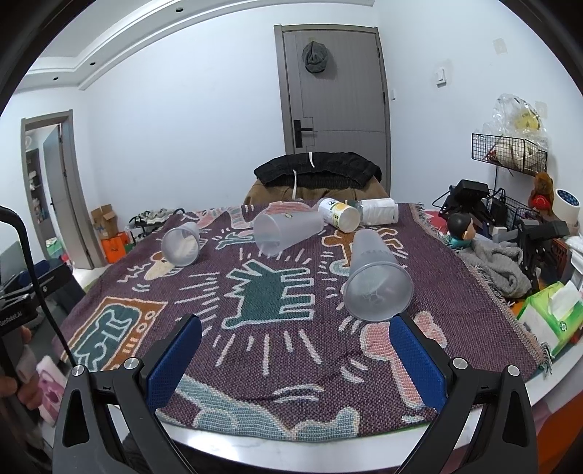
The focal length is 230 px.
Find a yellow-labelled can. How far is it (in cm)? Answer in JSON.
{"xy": [339, 215], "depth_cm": 48.8}
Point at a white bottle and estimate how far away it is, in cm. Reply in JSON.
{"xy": [379, 212], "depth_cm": 50.9}
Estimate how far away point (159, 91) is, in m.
1.39
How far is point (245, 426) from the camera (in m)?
0.16
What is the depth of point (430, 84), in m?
0.80
